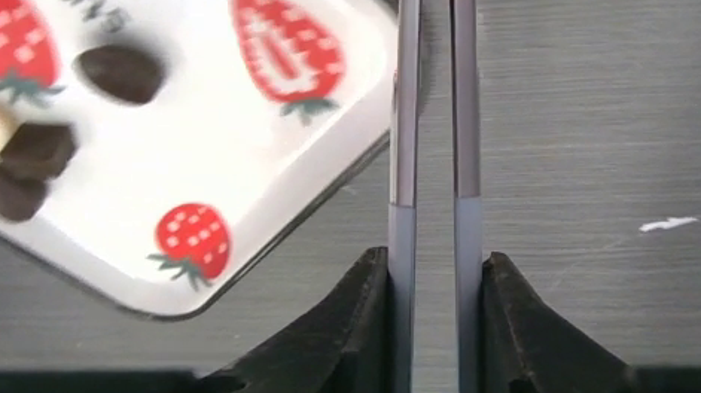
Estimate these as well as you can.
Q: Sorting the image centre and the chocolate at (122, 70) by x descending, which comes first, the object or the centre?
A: the centre
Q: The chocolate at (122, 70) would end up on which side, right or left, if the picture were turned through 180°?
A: right
